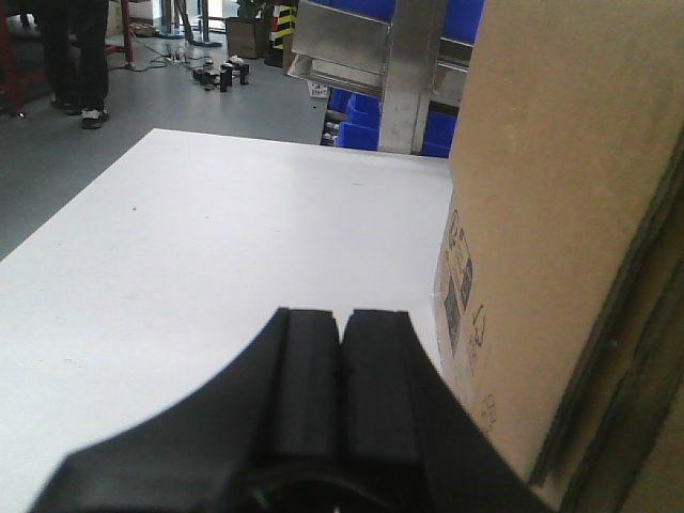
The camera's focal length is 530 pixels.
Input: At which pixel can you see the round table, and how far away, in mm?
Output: Not visible
Input: please estimate depth for the white table at x=215, y=246
No need to be exact.
Output: 486 mm
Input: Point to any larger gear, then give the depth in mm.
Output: Not in view
